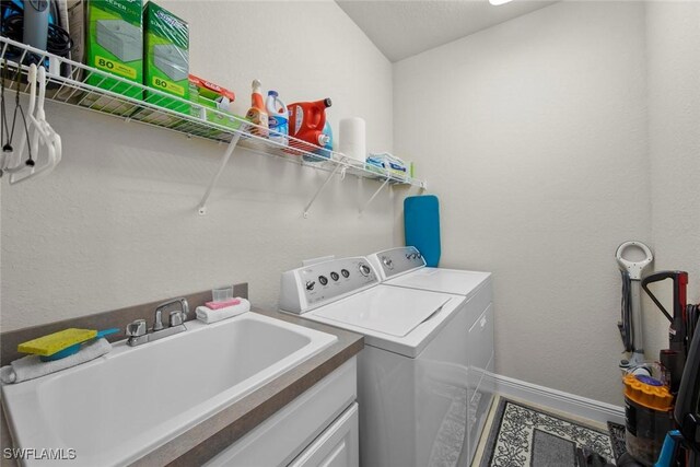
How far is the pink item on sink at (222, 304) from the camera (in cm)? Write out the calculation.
Endpoints: (204, 305), (240, 300)
Real size ≈ 15.3 cm
Size in the image = √((240 − 204)² + (305 − 300)²) = 36 px
Focal length ≈ 270 px
Depth = focal length × real size ÷ size in the image = 270 × 15.3 ÷ 36 = 114.8 cm
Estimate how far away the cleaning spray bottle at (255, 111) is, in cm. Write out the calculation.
Endpoints: (255, 79), (257, 135)
Real size ≈ 24.3 cm
Size in the image = √((257 − 255)² + (135 − 79)²) = 56 px
Depth = focal length × real size ÷ size in the image = 270 × 24.3 ÷ 56 = 117.2 cm
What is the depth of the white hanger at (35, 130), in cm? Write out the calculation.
Endpoints: (43, 66), (13, 184)
Real size ≈ 27.5 cm
Size in the image = √((43 − 13)² + (184 − 66)²) = 122 px
Depth = focal length × real size ÷ size in the image = 270 × 27.5 ÷ 122 = 60.9 cm
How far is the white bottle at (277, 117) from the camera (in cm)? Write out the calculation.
Endpoints: (275, 91), (280, 143)
Real size ≈ 24.4 cm
Size in the image = √((280 − 275)² + (143 − 91)²) = 52 px
Depth = focal length × real size ÷ size in the image = 270 × 24.4 ÷ 52 = 126.7 cm
